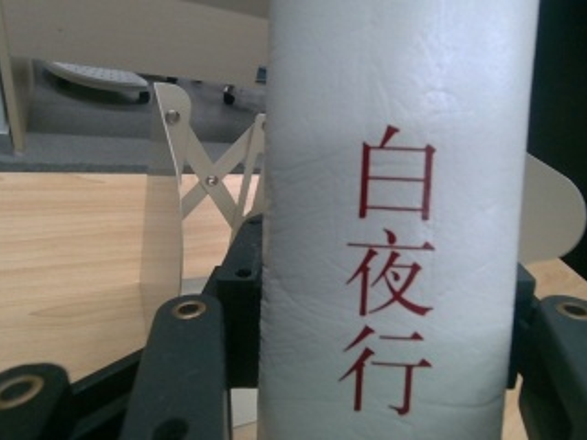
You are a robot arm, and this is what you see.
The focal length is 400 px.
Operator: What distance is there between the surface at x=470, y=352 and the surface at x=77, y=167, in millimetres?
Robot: They're about 1543 mm apart.
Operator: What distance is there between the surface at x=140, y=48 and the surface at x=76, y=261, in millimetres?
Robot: They're about 1194 mm apart.
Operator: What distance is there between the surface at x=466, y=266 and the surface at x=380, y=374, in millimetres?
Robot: They're about 23 mm apart.
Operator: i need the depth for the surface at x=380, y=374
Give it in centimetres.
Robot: Maybe 6.6 cm.
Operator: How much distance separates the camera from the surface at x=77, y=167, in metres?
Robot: The surface at x=77, y=167 sits about 1.391 m away.
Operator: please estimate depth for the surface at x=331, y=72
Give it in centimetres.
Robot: The surface at x=331, y=72 sits about 6.0 cm away.
